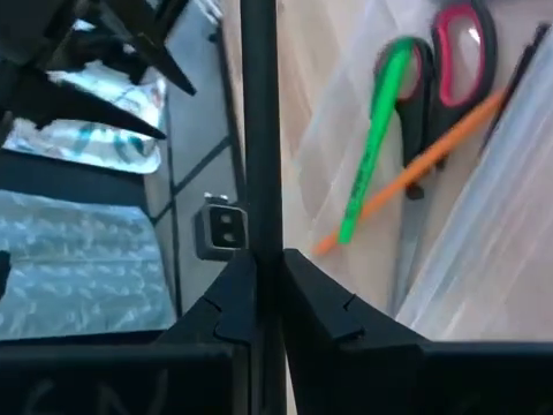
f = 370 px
Input: How much distance separates the camera from the spot at pixel (154,233)?
Output: About 286.7 cm.
Input: Distance between the spot at pixel (122,150) and the spot at pixel (154,233) please
Output: Roughly 77.5 cm in a straight line.
Input: Estimate the real-world distance between the spot at pixel (540,255) and the thin dark pen at (260,138).
Output: Looks like 16.9 cm.
Input: Which is at a greater distance from the camera, the spot at pixel (540,255) or the thin dark pen at (260,138)?
Output: The spot at pixel (540,255) is deeper.
